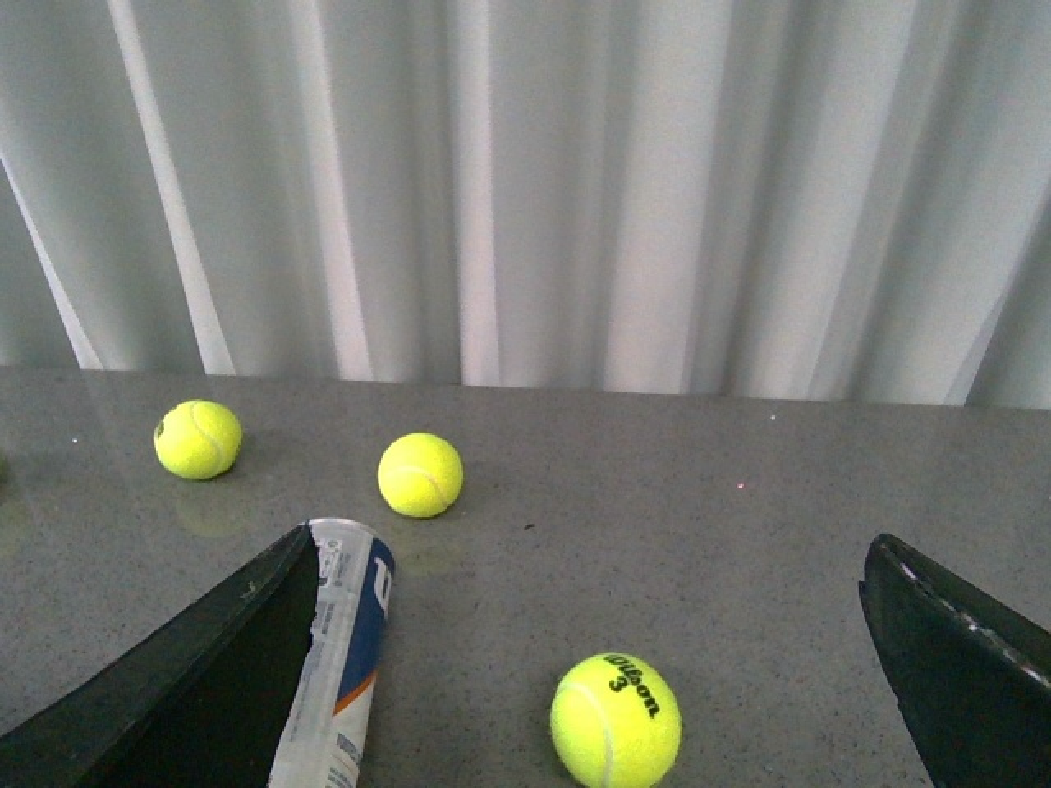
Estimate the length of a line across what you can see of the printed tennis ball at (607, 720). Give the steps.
Physical size ≈ 6.5 cm
Edges: (550, 720), (680, 720)
Apparent size = 680 - 550 = 130 px
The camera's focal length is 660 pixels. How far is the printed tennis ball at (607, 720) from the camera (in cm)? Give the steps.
Depth = focal length * physical size / apparent size = 660 * 6.5 / 130 = 33.0 cm
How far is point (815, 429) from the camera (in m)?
0.672
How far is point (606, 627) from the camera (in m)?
0.439
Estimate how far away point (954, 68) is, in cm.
57.0
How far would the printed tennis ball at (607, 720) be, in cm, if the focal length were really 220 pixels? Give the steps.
Depth = focal length * physical size / apparent size = 220 * 6.5 / 130 = 11.0 cm
